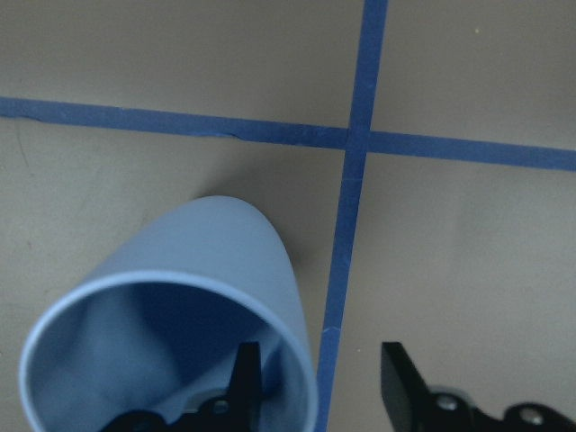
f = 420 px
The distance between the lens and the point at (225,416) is 10.8cm.
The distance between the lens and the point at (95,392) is 13.3cm.
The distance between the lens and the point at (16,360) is 22.9cm.
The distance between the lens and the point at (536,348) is 22.6cm.
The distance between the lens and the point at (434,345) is 22.5cm.
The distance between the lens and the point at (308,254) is 20.8cm.
